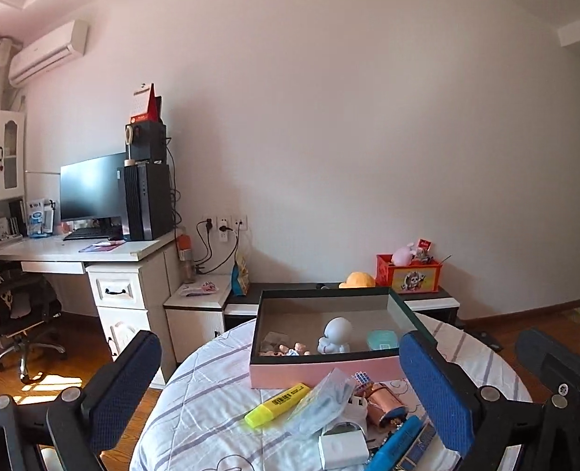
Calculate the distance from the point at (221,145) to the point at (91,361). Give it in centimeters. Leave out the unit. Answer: 151.7
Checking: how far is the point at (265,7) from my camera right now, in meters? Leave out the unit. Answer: 1.347
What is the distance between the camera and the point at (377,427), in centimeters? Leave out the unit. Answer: 28.4
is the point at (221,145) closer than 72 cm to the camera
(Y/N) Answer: N
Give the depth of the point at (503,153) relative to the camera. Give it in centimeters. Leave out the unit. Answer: 149.4
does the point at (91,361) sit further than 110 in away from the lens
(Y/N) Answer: N
